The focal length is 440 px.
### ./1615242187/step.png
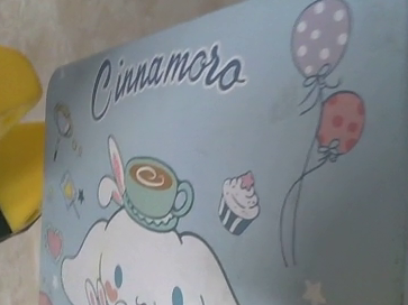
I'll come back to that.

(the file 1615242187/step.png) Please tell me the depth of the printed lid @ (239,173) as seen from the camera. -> ~4.3 in
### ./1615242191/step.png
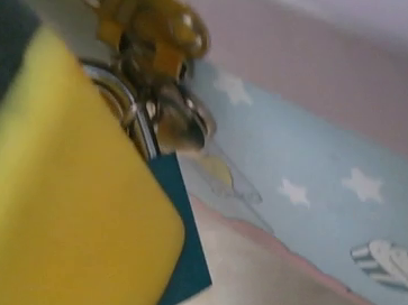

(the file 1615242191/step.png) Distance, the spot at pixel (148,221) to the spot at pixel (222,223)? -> ~3.4 in
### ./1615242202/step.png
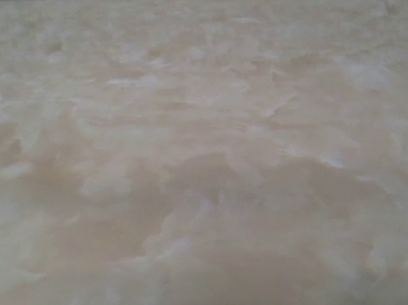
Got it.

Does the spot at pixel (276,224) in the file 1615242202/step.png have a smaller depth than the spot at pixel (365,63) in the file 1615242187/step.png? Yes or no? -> no
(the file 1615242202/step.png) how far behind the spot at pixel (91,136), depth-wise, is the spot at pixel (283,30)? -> ~3.1 in
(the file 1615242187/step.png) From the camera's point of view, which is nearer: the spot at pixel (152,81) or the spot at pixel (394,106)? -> the spot at pixel (394,106)
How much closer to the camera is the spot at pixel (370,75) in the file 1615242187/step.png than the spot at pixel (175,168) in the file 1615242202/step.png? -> 6.3 in
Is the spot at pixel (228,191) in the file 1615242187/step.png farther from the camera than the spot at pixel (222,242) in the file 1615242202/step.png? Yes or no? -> no
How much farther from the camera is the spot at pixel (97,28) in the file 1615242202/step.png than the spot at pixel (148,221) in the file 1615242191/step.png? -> 12.0 in
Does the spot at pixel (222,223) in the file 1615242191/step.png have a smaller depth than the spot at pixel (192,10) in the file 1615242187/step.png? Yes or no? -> yes
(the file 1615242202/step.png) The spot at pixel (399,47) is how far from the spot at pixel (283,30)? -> ~3.4 in
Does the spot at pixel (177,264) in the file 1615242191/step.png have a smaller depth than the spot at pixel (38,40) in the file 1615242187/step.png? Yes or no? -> yes
